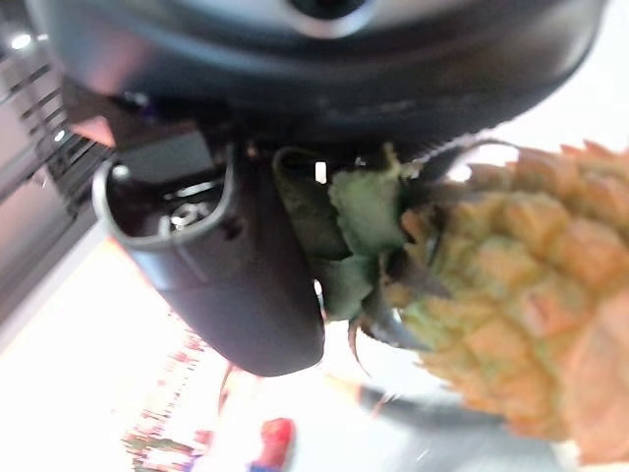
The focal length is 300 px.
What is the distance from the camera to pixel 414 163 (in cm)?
8.4

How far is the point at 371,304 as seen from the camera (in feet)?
0.304

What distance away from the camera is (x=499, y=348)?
78mm

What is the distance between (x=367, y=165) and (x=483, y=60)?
3.5 cm

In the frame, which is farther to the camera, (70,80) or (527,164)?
(527,164)

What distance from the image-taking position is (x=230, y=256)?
60mm

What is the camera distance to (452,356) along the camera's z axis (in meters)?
0.086

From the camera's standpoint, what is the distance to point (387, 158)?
0.235ft

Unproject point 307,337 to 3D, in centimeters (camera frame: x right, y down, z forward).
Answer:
(-0.2, 2.8, 9.0)

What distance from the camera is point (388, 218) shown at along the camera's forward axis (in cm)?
8.2

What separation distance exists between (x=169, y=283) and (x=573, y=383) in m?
0.099

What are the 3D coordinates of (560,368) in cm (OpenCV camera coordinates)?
(6.2, 3.0, 7.3)

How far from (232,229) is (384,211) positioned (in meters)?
0.043

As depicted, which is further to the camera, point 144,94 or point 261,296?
point 261,296

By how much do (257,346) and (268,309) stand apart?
1.6 cm

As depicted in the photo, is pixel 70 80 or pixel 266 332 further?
pixel 266 332

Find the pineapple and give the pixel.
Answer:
(510, 325)

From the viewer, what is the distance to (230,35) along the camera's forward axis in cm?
4.2
